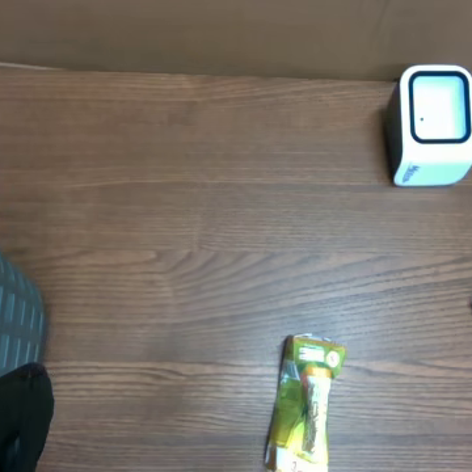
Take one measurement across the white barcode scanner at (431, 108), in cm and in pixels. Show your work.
Physical size ≈ 14.0 cm
Endpoints: (431, 64), (431, 185)
Size in the image = 185 - 64 = 121 px
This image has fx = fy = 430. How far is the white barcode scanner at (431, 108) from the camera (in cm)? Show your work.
Depth = focal length × physical size / size in the image = 430 × 14.0 / 121 = 49.8 cm
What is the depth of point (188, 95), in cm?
56.5
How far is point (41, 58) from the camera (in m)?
0.576
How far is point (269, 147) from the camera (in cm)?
54.3
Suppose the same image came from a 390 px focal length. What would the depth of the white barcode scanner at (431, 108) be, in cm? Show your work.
Depth = focal length × physical size / size in the image = 390 × 14.0 / 121 = 45.1 cm
